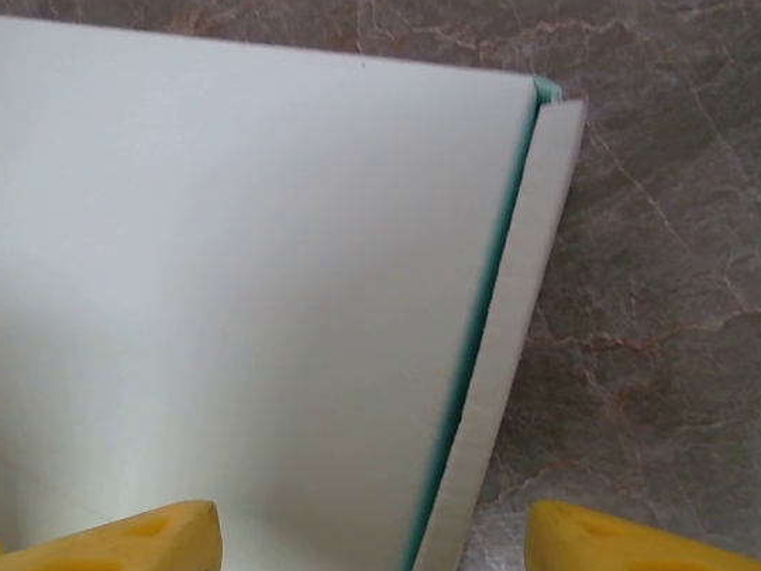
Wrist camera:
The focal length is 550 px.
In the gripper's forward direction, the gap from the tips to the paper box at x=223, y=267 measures 2.8 centimetres.
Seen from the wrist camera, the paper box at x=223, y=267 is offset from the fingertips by 2.8 centimetres to the left.
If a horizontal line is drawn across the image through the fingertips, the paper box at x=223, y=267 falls above it.
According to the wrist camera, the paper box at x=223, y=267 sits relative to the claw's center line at 3.7 centimetres up.
